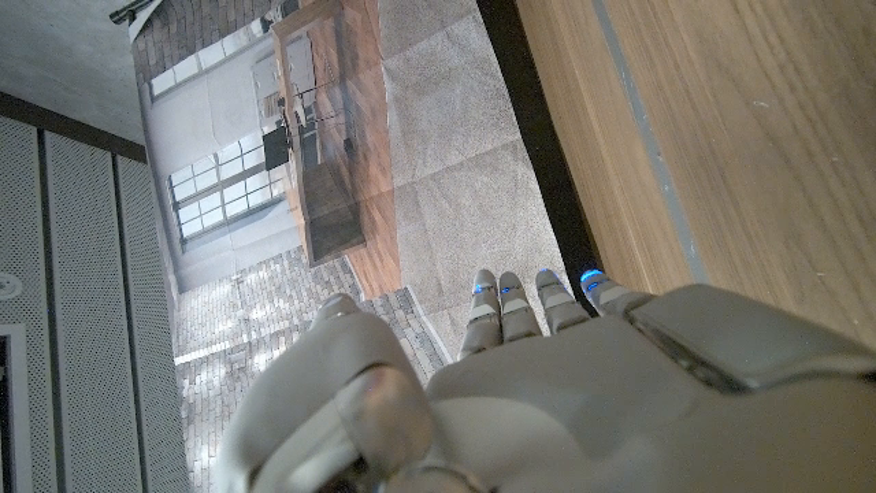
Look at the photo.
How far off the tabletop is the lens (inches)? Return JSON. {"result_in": 5.6}
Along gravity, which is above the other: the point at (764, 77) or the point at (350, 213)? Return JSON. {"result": "point at (350, 213)"}
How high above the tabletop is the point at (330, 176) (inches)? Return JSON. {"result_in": 16.2}
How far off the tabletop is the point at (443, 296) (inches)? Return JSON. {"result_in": 9.9}
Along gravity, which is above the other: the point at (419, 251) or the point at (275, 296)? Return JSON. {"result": "point at (275, 296)"}
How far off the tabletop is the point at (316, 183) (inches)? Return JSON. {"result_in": 17.4}
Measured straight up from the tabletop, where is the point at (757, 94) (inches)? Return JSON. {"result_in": 0.0}
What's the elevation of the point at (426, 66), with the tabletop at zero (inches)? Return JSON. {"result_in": 7.2}
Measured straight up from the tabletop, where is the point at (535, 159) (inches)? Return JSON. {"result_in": 1.8}
